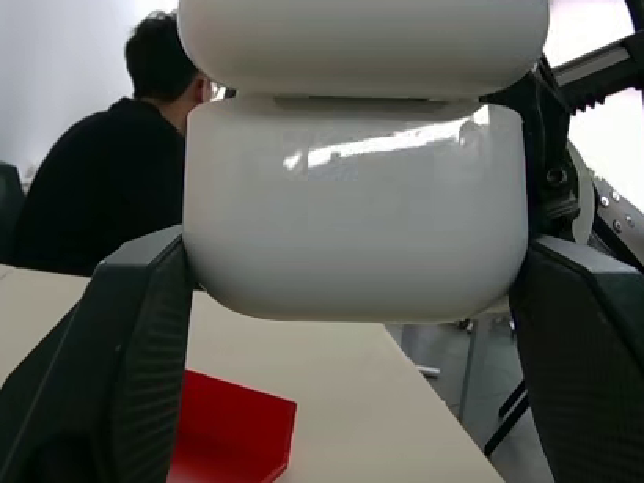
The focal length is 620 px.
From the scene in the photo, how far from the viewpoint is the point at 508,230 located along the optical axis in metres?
0.090

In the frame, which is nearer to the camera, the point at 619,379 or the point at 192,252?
the point at 619,379

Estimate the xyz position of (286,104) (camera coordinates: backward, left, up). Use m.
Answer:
(-0.090, 0.005, 0.020)

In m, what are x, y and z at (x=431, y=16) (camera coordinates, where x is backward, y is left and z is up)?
(-0.079, -0.014, 0.029)

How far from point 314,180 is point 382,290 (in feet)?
0.061

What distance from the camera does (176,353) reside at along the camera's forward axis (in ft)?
0.283

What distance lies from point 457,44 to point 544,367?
1.82 inches

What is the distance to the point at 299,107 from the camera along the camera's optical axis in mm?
90

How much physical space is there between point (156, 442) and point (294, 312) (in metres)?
0.028

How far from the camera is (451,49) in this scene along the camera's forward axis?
0.265 feet

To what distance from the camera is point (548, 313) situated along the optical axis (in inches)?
3.42

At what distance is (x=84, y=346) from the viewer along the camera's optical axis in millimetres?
66

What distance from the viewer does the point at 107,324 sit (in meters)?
0.069

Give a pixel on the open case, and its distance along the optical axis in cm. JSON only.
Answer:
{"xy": [357, 183], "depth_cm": 8.8}

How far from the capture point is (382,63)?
0.082 m

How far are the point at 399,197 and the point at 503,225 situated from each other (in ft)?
0.051
